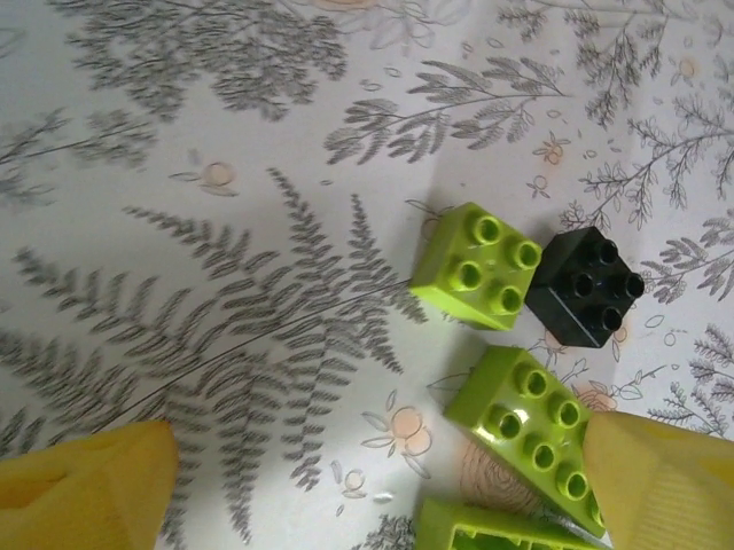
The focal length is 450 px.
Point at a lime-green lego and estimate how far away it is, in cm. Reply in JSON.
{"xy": [477, 264], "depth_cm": 13.6}
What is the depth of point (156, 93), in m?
0.133
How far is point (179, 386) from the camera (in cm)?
12.8
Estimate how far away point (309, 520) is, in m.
0.136
